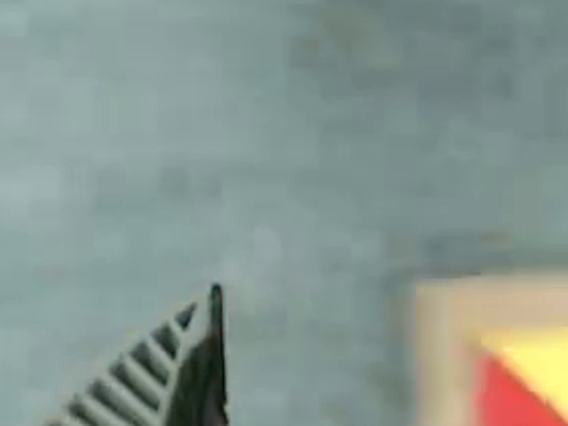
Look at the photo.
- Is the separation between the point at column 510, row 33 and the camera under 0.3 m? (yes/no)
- Yes.
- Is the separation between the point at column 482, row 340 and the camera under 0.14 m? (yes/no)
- No.
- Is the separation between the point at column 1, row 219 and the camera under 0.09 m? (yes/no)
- No.
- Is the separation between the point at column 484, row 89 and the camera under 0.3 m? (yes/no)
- Yes.
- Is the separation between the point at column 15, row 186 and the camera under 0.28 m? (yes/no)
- Yes.
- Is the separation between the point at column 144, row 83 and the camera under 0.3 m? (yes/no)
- Yes.
